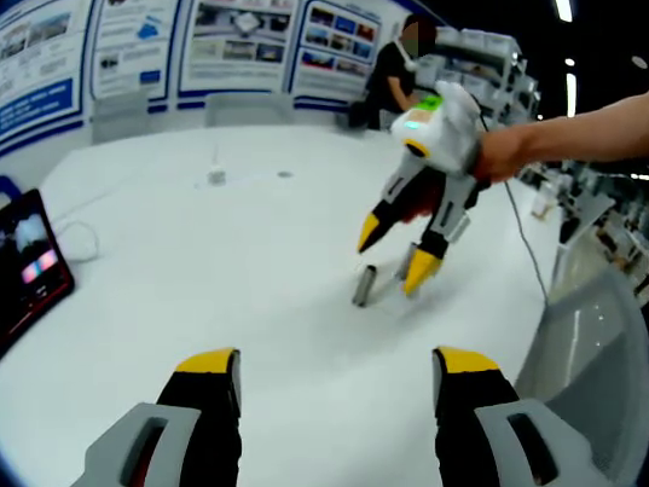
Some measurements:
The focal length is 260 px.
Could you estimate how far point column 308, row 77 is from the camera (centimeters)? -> It's about 207.3 cm away.
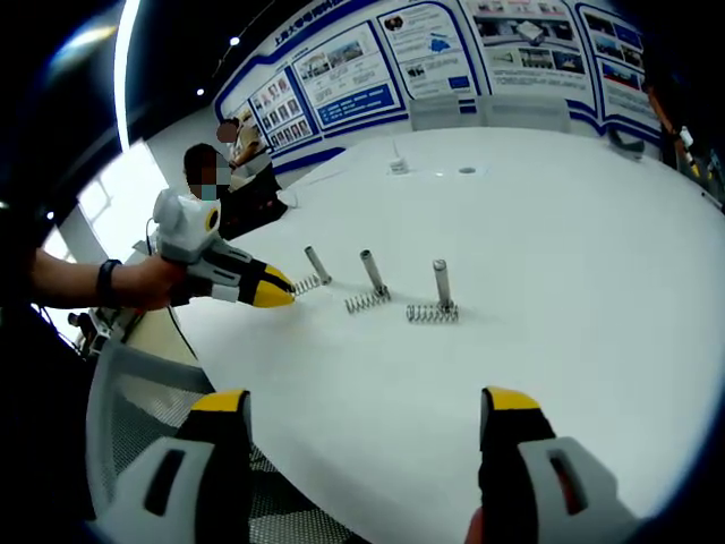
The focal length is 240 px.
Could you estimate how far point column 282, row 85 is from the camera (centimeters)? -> It's about 218.2 cm away.
